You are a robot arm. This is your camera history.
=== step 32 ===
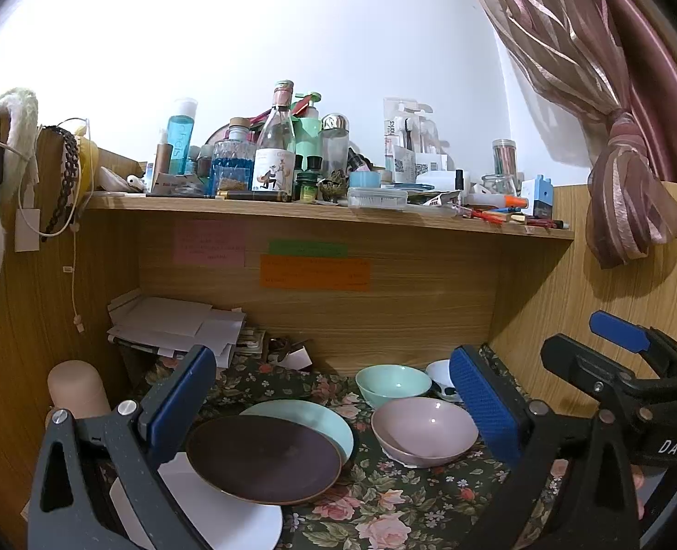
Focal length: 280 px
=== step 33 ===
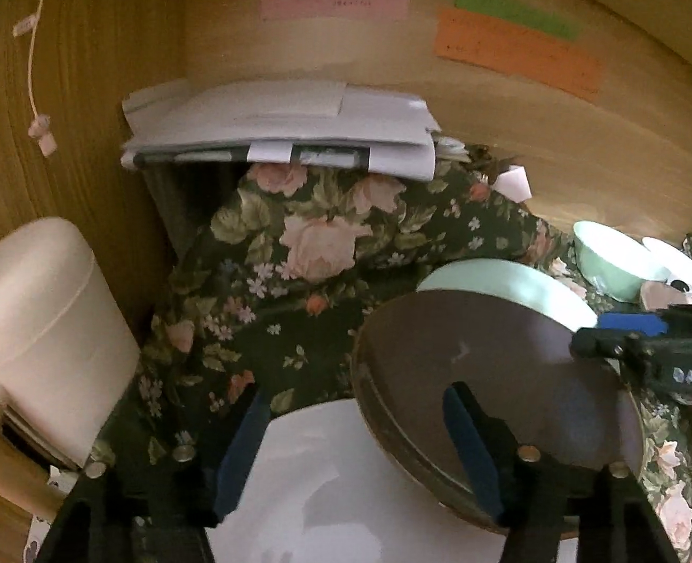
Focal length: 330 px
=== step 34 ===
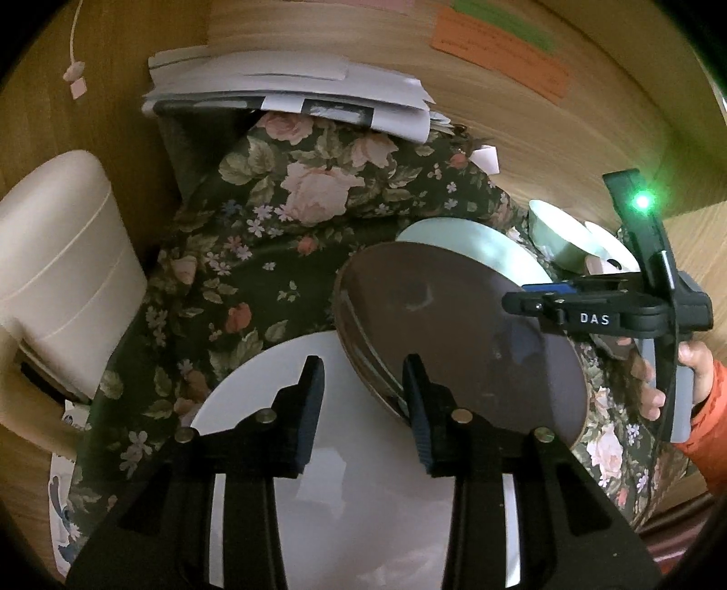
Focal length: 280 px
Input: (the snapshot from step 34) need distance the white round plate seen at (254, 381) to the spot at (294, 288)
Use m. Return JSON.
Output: {"value_m": 0.086}
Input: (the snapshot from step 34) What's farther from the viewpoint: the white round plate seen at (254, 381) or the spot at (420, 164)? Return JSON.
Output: {"value": "spot at (420, 164)"}
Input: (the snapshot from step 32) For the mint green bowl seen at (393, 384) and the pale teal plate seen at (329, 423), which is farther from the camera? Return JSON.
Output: {"value": "mint green bowl"}
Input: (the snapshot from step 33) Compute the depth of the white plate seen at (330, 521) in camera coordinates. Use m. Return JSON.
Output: {"value_m": 0.130}
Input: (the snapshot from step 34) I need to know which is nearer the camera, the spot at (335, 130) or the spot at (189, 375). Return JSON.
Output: {"value": "spot at (189, 375)"}
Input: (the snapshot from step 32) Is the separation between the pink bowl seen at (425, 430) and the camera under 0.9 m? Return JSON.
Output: {"value": true}
